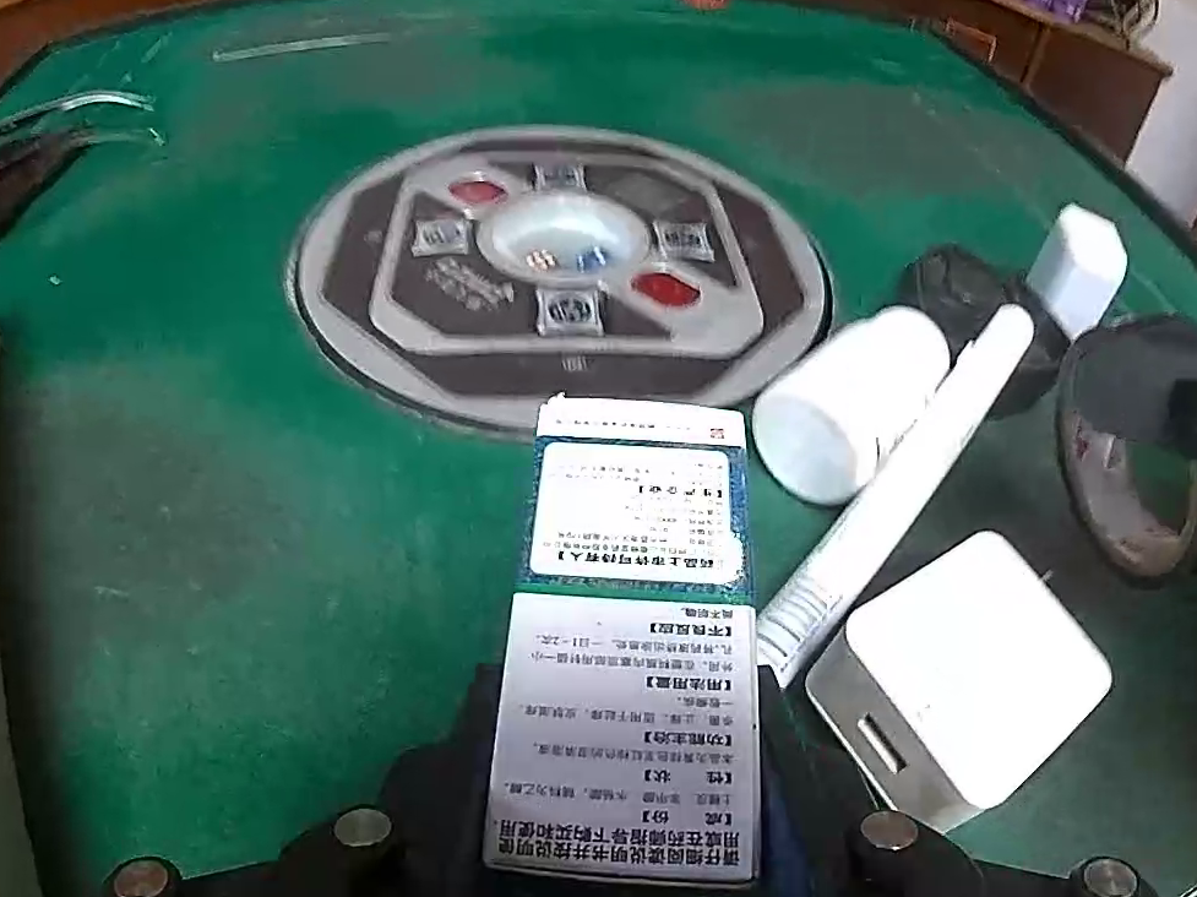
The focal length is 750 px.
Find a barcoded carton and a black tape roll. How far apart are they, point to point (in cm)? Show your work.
Barcoded carton: at (627, 729), depth: about 9.6 cm
Black tape roll: at (1192, 520), depth: about 11.0 cm
Gap across the image: about 10.9 cm
Depth gap = 11.0 - 9.6 = 1.4 cm
Straight-line distance = sqrt(gap across the image^2 + depth gap^2) = sqrt(10.9^2 + 1.4^2) = 11.0 cm
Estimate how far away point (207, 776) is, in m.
0.133
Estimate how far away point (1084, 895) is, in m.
0.063
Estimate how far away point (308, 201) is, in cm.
26.8
